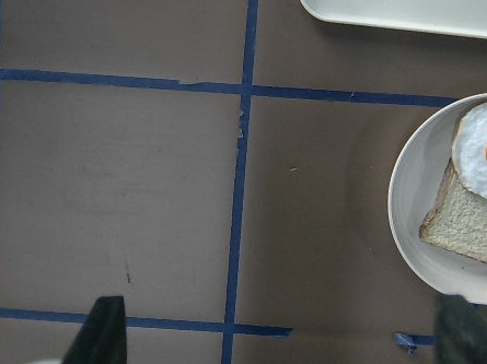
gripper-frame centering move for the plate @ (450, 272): Right: 19.3 cm; down: 11.7 cm.
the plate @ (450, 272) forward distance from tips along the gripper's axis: 31.4 cm.
